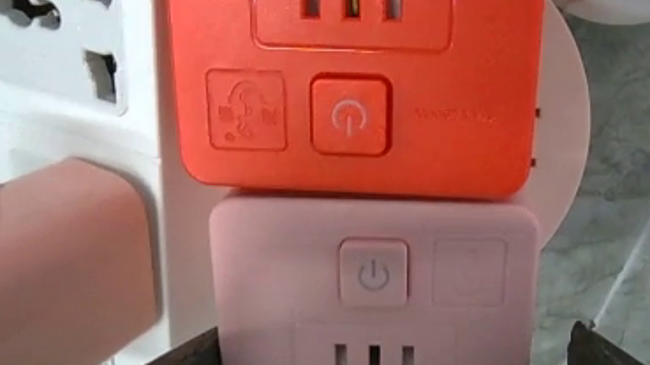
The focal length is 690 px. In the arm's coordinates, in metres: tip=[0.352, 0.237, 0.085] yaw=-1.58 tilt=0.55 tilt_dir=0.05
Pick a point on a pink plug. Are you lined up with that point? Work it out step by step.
Pink plug: pixel (379, 316)
Going straight down, the gripper lands at: (400, 345)
Gap right in the image ~ -0.002 m
Gap up in the image ~ 0.015 m
Image right, in the arm's axes = (cos(yaw), sin(yaw)) = (cos(-1.58), sin(-1.58)) = (-0.009, -1.000)
Image up, in the arm's axes = (-sin(yaw), cos(yaw)) = (1.000, -0.009)
Move = gap right * image right + gap up * image up = -0.002 * (-0.009, -1.000) + 0.015 * (1.000, -0.009) = (0.015, 0.002) m
Target = tip + move = (0.352, 0.237) + (0.015, 0.002) = (0.367, 0.239) m
Length of the move = sqrt(0.015**2 + 0.002**2) = 0.015 m
Lined up (within 0.02 m)? 0.015 < 0.02, so yes
